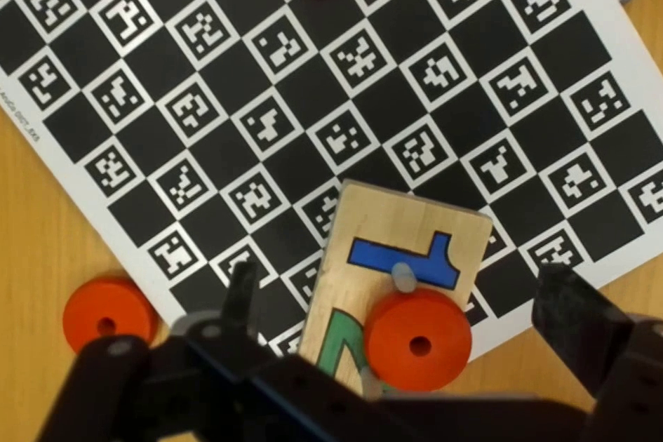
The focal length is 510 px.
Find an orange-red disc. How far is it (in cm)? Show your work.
Location: (417, 331)
Edges: (365, 348), (470, 333)
Size in pixels = sqrt((470 - 365)**2 + (348 - 333)**2) = 106 px
Real size ~ 3.6 cm
Depth = focal length * real size / size in pixels = 510 * 3.6 / 106 = 17.3 cm
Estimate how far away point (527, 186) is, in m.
0.185
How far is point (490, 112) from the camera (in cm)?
18.1
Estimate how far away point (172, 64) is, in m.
0.187
